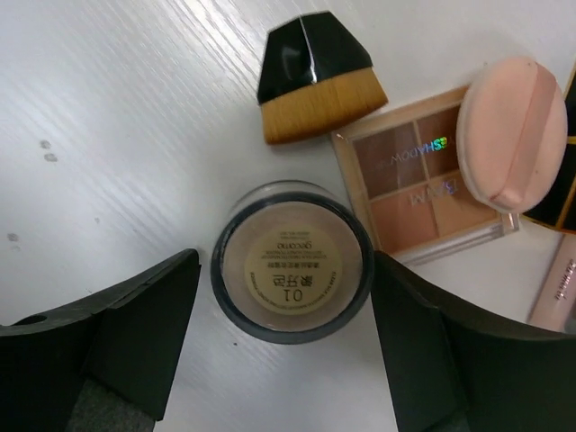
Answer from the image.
- Identify the one closer to the camera: the eyeshadow palette at pixel (414, 180) or the black-handled brush at pixel (315, 76). Reply in plain English.
- Weighing the eyeshadow palette at pixel (414, 180) against the black-handled brush at pixel (315, 76) for camera distance, the nearer is the black-handled brush.
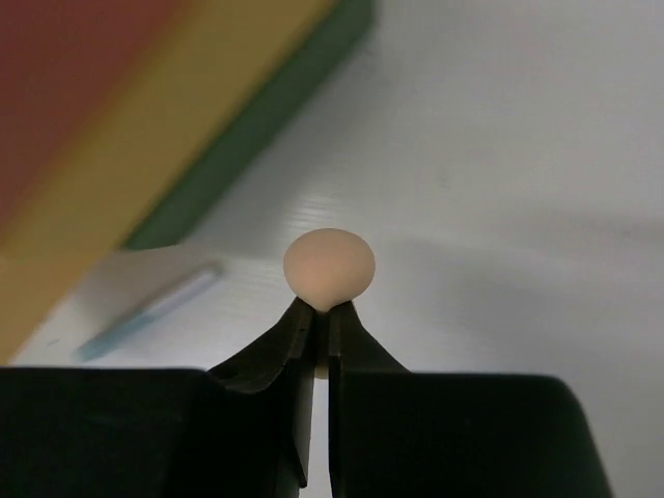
- Identify the one closer to the camera: the spot at (336, 134) or the peach sponge at pixel (329, 267). Reply in plain English.
- Weighing the spot at (336, 134) against the peach sponge at pixel (329, 267) for camera distance, the nearer is the peach sponge at pixel (329, 267).
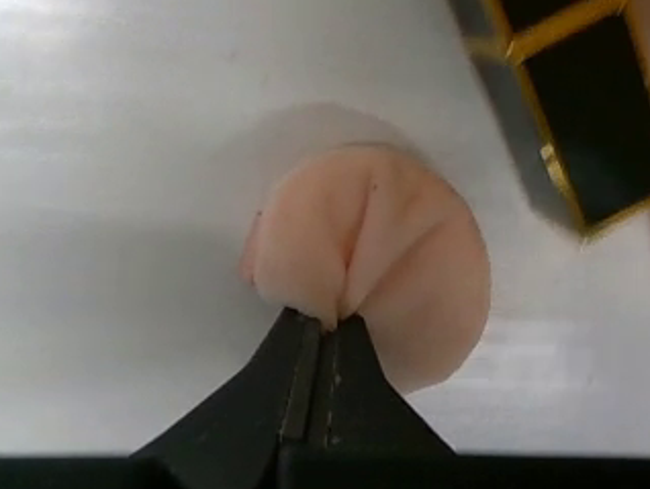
- Identify the one closer to the camera: the spot at (381, 438) or the peach sponge at pixel (379, 250). Reply in plain English.
- Weighing the spot at (381, 438) against the peach sponge at pixel (379, 250) for camera distance, the nearer is the spot at (381, 438).
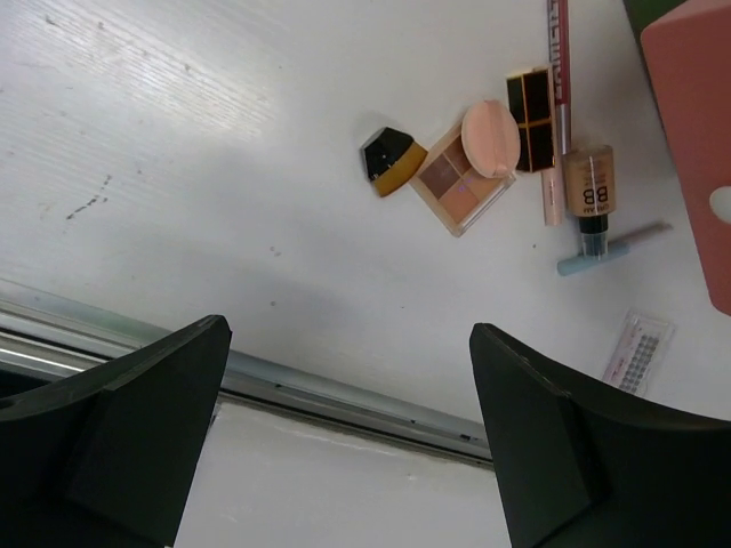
- Identify the one closer to the camera: the blue stick at pixel (611, 248) or the eyeshadow palette at pixel (455, 191). Reply in plain English.
- Weighing the blue stick at pixel (611, 248) against the eyeshadow palette at pixel (455, 191) for camera distance, the nearer is the eyeshadow palette.
